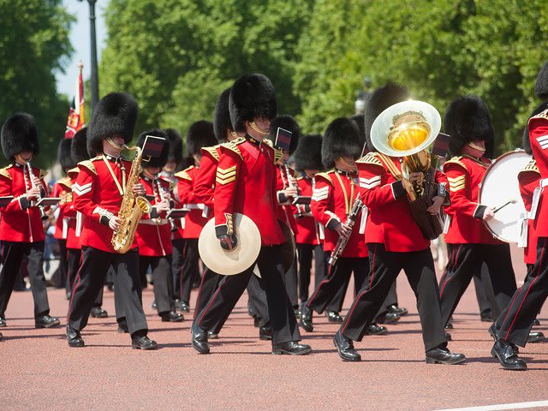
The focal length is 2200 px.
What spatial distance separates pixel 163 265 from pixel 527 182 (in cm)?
669

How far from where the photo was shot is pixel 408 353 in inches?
608

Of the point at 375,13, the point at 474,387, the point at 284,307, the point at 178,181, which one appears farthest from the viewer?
the point at 375,13

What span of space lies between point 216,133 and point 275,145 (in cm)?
316

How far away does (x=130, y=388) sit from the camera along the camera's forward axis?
1268 cm

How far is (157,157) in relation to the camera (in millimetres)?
22837

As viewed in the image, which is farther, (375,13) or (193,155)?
(375,13)

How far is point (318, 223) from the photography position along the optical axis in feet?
68.1

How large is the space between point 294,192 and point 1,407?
8.62m

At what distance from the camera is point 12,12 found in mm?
71830

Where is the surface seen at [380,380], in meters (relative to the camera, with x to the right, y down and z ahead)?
(0.63, 1.03, 12.91)

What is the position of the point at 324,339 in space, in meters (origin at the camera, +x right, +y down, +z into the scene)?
(0.40, 1.06, 17.47)

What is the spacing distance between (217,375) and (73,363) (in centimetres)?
165

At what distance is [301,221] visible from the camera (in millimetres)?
21799

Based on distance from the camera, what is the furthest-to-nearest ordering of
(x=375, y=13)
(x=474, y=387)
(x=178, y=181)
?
(x=375, y=13) > (x=178, y=181) > (x=474, y=387)

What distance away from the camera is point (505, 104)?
56564mm

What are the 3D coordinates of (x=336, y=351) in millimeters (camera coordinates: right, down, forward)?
(443, 1041, 15698)

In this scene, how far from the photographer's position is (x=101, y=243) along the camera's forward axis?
53.2 feet

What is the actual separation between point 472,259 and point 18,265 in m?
4.86

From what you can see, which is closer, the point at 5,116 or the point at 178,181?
the point at 178,181

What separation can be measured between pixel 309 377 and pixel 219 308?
243 centimetres

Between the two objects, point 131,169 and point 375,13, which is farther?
point 375,13

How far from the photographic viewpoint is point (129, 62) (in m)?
80.0
